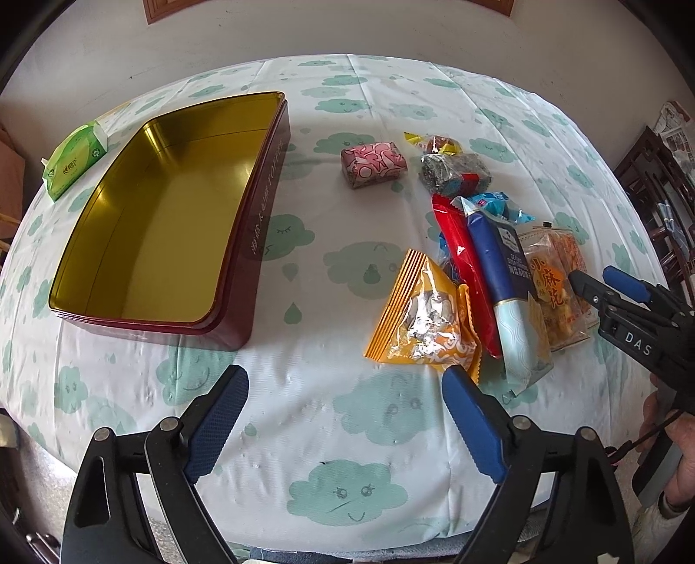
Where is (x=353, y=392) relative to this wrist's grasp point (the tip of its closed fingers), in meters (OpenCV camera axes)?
(0.005, 0.022, 0.018)

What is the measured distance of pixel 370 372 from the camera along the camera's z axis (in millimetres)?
154

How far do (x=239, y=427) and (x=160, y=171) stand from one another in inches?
10.80

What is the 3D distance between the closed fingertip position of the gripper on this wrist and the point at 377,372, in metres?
0.03

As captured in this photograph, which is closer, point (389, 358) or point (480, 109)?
point (389, 358)

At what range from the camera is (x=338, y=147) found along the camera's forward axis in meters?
0.23

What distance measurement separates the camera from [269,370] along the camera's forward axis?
5.98 inches

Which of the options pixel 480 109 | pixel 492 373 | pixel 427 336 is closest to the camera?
pixel 427 336

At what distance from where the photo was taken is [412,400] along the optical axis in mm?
148

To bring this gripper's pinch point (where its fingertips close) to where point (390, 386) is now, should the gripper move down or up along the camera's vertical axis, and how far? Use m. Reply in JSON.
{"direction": "down", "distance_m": 0.019}

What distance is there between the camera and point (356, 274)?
17.9cm

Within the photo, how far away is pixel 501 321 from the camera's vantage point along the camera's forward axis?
129 mm

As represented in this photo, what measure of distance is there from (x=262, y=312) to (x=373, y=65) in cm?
48.2

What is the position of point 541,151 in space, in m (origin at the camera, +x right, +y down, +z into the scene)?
(0.287, -0.211, 0.274)

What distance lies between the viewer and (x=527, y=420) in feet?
0.22

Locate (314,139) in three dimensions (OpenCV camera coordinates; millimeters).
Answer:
(-32, -159, 239)

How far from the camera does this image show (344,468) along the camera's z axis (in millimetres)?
130

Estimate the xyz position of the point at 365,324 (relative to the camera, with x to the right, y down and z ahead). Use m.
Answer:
(0.012, 0.018, 0.165)

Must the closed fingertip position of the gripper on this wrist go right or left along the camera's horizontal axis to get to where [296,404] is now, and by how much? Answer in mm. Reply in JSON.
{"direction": "left", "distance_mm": 29}

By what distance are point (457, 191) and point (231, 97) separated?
0.757ft

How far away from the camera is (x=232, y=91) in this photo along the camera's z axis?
303mm

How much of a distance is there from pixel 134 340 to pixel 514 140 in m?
0.48

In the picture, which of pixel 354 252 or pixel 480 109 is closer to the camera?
pixel 354 252

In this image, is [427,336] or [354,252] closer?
[427,336]

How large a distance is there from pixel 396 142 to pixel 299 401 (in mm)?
253

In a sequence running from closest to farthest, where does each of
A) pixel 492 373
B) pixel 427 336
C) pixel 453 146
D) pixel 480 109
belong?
pixel 427 336, pixel 492 373, pixel 453 146, pixel 480 109

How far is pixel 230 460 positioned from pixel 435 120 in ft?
1.28
